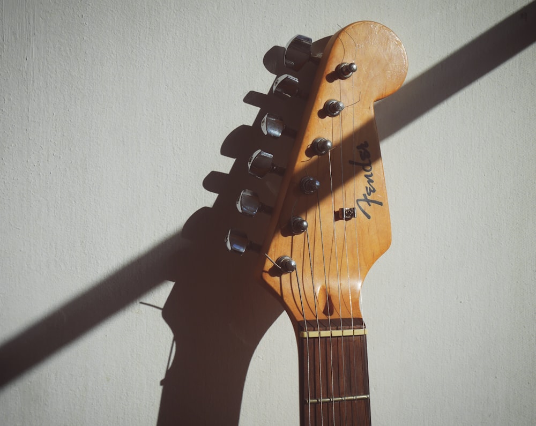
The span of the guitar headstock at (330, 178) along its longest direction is 0.189 m.
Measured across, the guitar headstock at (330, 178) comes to 0.085 m.
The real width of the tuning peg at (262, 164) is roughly 0.016 m.
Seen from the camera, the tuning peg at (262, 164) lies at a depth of 0.294 m.
